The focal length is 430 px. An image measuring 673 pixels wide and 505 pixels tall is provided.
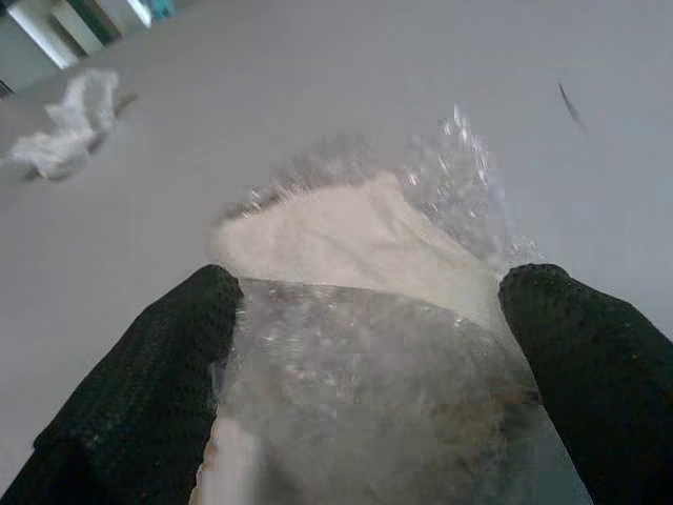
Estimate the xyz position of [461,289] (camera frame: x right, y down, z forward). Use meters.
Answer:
(0.028, 0.009, 0.099)

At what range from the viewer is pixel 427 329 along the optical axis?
9.2 cm

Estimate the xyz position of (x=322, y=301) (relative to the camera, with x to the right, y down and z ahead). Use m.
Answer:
(-0.005, 0.012, 0.101)

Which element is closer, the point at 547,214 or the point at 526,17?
the point at 547,214

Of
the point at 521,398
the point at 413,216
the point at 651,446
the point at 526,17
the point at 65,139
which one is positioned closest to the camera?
the point at 651,446

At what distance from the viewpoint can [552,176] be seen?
0.518 ft

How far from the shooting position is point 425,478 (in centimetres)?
8.3

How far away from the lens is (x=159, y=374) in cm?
6.5

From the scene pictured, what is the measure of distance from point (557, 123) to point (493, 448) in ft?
0.464

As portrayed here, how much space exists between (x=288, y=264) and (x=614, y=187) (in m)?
0.118

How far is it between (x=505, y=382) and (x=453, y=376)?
0.035 ft

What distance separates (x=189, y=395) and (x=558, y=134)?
0.166 metres

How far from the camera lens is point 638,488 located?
61 millimetres

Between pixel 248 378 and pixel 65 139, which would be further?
pixel 65 139

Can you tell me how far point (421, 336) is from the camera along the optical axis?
91 millimetres

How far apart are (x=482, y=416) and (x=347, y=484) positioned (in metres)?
0.030

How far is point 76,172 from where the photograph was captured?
36.0 centimetres

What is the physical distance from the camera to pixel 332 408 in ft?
0.290

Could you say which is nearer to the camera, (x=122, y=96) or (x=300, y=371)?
(x=300, y=371)

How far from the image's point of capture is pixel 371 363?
90mm

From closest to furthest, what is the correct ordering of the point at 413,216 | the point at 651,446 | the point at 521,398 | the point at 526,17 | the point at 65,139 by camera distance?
the point at 651,446 → the point at 521,398 → the point at 413,216 → the point at 526,17 → the point at 65,139

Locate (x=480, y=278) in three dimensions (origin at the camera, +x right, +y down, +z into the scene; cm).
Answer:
(3.4, 0.7, 10.4)

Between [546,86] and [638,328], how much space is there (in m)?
0.158
